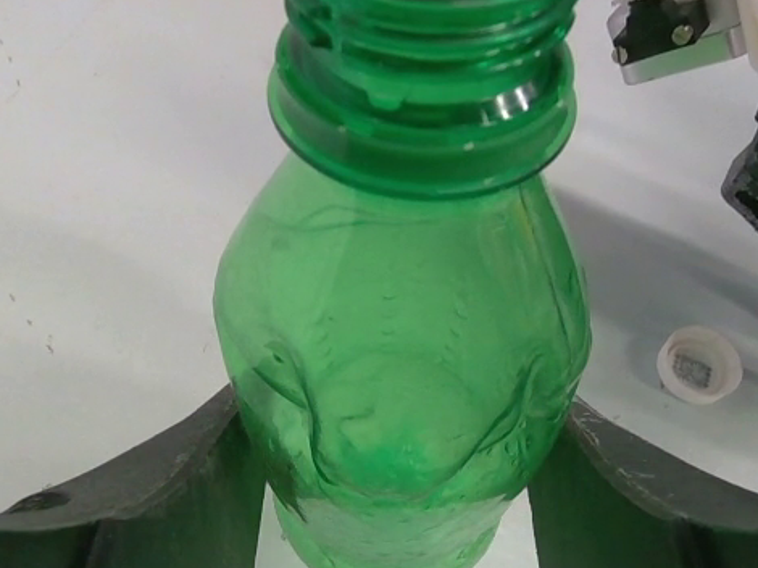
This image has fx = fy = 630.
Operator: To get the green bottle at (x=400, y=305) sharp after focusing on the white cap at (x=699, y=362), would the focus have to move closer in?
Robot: Yes
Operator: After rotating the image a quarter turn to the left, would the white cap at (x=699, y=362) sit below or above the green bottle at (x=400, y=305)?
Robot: Above
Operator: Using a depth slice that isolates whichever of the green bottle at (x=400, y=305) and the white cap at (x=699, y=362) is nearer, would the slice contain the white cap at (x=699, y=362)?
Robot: No
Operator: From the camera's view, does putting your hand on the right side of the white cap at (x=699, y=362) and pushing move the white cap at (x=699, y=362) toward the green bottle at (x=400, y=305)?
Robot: Yes
